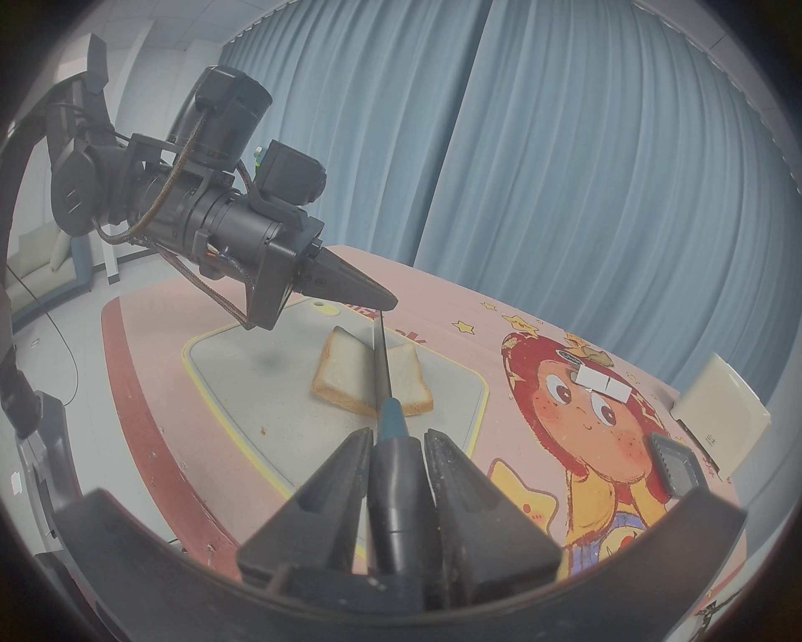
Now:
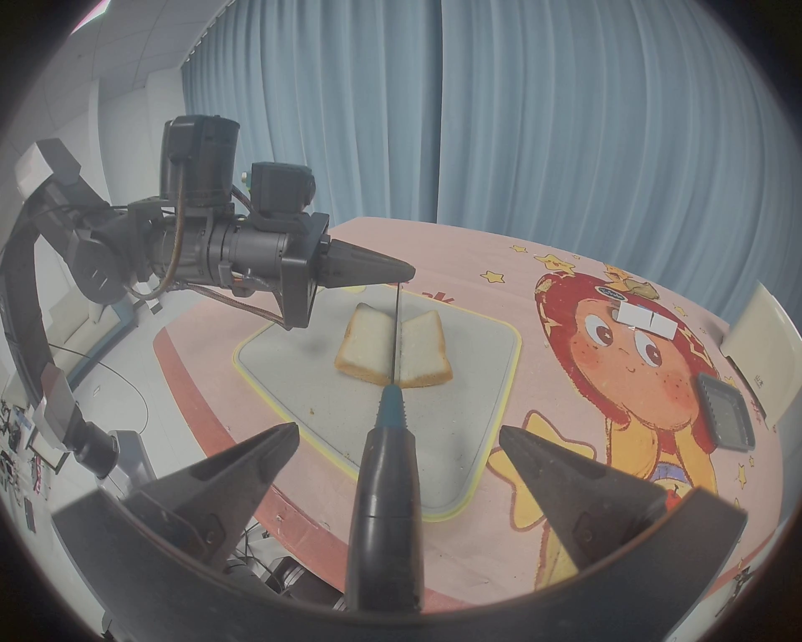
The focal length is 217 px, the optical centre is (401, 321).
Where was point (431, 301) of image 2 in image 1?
[404, 339]
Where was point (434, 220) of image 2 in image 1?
[411, 264]
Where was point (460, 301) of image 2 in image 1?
[432, 344]
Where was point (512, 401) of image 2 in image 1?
[478, 448]
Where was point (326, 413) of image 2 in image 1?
[278, 435]
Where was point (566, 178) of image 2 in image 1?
[539, 250]
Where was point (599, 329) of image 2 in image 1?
[559, 388]
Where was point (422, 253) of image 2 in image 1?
[400, 290]
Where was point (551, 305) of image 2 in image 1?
[516, 361]
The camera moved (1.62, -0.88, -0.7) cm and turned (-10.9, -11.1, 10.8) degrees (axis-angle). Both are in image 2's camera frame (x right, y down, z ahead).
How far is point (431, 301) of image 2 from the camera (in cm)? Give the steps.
In image 1: (404, 339)
Lens distortion: small
With the camera's turn undone = (404, 339) rotated by (10.9, 11.1, -10.8) degrees = (446, 293)
Shift in x = 446 - 431 = 15 px
Pixels from centre = 446 - 401 = 45 px
Depth = (focal length × move right - pixels from centre × move ahead) / shift = (217 × 1.62 - 45 × (-0.7)) / 15 = (351.54 - (-31.5)) / 15 = 383.04 / 15 = 25.5 cm
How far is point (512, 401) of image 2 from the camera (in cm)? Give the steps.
In image 1: (478, 448)
Lens distortion: too large to triangulate
Depth by eye ≈ 15.8 cm
